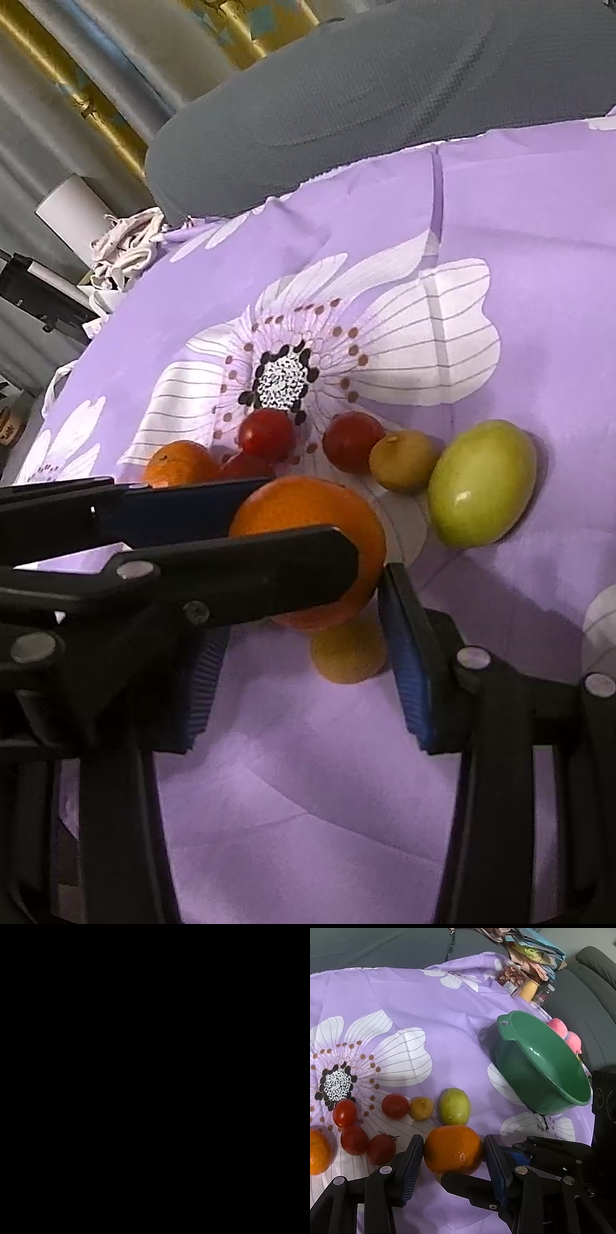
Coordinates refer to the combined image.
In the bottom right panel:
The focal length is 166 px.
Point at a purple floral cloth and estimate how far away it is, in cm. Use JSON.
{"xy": [401, 1005], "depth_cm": 25.4}
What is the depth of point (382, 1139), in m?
0.131
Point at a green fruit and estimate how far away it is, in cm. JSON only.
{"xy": [454, 1106], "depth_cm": 16.9}
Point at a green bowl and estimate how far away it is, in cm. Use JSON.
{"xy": [542, 1062], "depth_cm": 32.9}
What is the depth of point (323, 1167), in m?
0.098
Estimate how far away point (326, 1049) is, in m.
0.137
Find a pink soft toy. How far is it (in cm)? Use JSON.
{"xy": [566, 1032], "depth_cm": 49.9}
